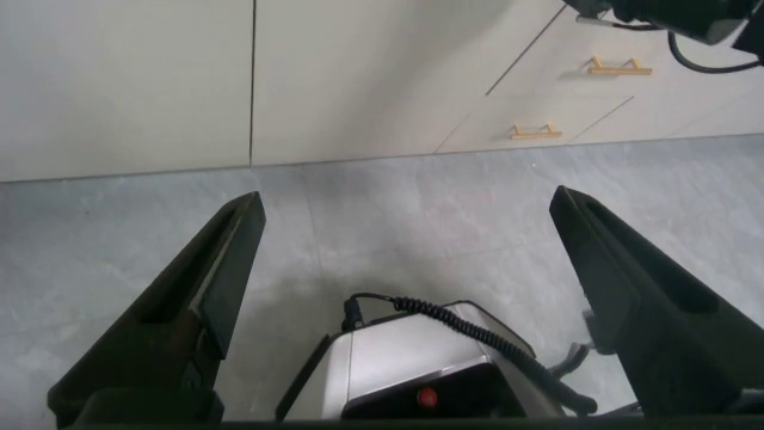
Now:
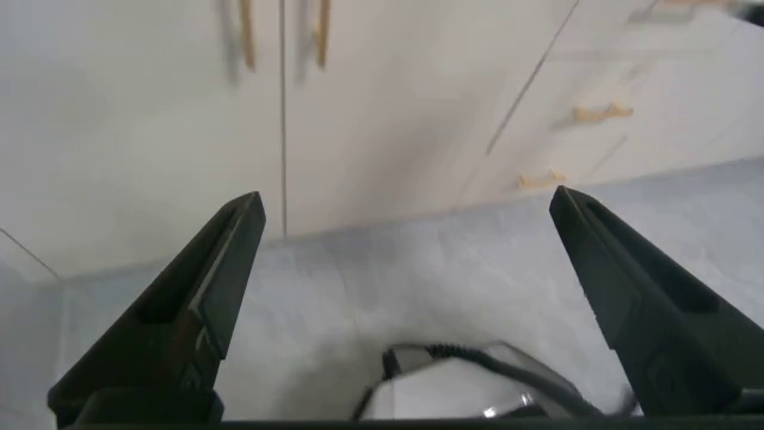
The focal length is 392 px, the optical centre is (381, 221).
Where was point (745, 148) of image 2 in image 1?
[738, 123]
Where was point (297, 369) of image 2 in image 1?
[255, 301]
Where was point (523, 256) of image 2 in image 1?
[500, 207]
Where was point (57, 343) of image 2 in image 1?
out of view
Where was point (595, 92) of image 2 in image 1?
[616, 43]
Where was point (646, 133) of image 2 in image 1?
[652, 95]
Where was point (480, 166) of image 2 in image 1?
[475, 108]
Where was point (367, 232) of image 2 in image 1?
[342, 163]
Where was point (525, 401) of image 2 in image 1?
[484, 361]
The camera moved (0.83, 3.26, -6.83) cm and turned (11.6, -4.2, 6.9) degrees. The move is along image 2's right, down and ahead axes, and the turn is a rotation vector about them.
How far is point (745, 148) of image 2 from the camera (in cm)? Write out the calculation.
Same point in image 1: (738, 123)
Lens distortion: small
Without the rotation = (738, 123) rotated by (-11.6, 4.2, -6.9) degrees = (767, 156)
Disparity in x = 767 - 745 = 22 px
Pixels from centre = 767 - 381 = 386 px
Depth = (focal length * move right - pixels from centre * move ahead) / disparity = (392 * 0.83 - 386 * (-6.83)) / 22 = (325.36 - (-2636.38)) / 22 = 2961.74 / 22 = 134.6 cm
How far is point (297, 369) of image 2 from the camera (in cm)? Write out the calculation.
Same point in image 1: (255, 301)
Lens distortion: small
Without the rotation = (255, 301) rotated by (-11.6, 4.2, -6.9) degrees = (294, 400)
Disparity in y = 400 - 369 = 31 px
Pixels from centre = 400 - 221 = 179 px
Depth = (focal length * move down - pixels from centre * move ahead) / disparity = (392 * 3.26 - 179 * (-6.83)) / 31 = (1277.92 - (-1222.57)) / 31 = 2500.49 / 31 = 80.7 cm
